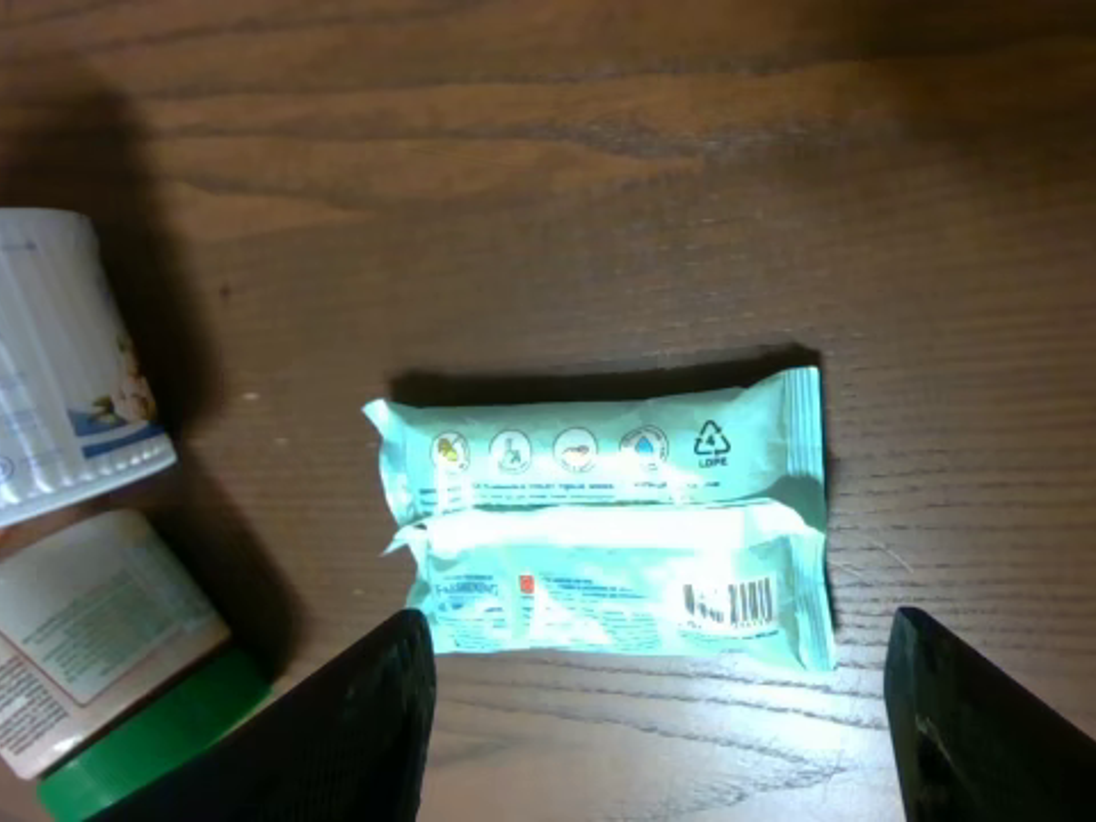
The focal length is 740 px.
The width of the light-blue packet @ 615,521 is 7.2 centimeters.
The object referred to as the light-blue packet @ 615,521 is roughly 12.6 centimeters long.
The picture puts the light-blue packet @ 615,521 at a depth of 20.3 centimeters.
